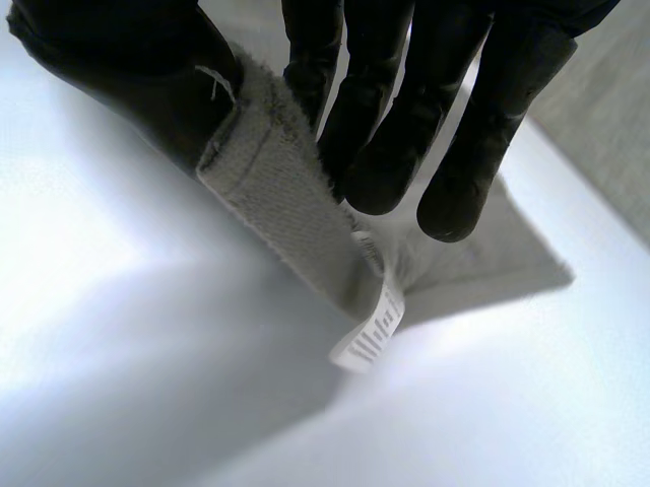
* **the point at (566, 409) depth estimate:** 12.1 inches
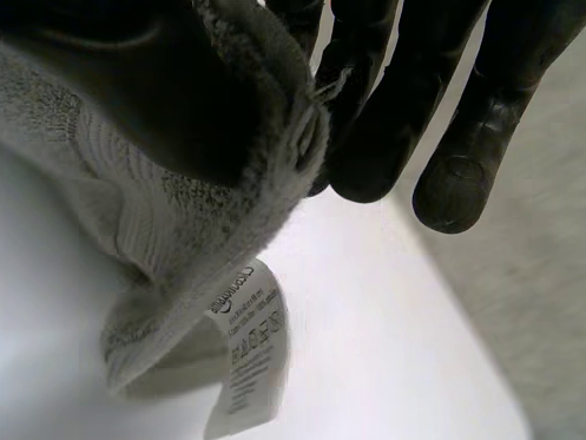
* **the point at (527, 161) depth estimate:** 25.9 inches
